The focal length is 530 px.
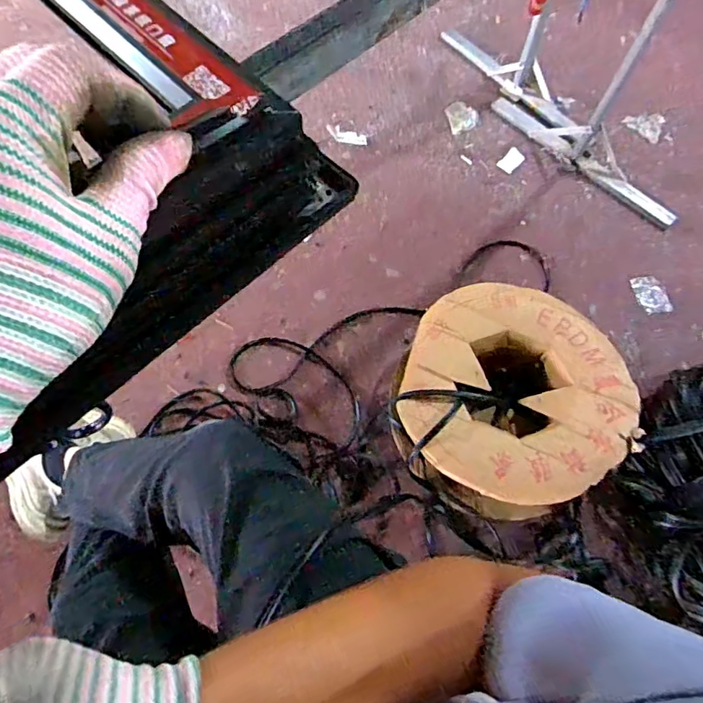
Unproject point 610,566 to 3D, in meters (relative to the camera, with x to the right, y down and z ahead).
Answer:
(0.535, 0.442, 1.083)

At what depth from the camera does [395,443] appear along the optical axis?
45.58 inches

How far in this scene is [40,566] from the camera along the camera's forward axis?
1144mm

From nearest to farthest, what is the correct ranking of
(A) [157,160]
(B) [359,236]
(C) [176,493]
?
(A) [157,160] → (C) [176,493] → (B) [359,236]

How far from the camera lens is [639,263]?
1455 millimetres

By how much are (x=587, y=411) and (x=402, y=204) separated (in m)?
0.74

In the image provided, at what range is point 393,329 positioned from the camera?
1.30 metres

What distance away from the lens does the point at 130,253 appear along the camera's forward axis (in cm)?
20.1

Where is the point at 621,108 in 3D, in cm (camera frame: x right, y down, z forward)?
(84.4, -76.0, 164.5)

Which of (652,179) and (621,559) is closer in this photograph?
(621,559)

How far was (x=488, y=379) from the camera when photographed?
1154mm

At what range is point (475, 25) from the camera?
1.82 metres

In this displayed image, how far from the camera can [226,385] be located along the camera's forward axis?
1219 millimetres

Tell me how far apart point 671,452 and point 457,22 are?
5.165 ft

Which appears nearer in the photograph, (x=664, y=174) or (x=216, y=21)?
(x=664, y=174)

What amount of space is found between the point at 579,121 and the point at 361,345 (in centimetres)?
99.6

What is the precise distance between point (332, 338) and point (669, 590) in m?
0.88

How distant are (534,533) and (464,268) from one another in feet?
2.23

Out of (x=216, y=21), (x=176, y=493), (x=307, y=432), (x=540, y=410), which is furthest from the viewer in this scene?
(x=216, y=21)

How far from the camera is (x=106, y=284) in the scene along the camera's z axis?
19.4 cm

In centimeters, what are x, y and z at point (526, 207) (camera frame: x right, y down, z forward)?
(49.5, -40.7, 148.5)

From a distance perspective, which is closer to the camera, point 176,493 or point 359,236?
point 176,493

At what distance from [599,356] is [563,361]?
73 millimetres
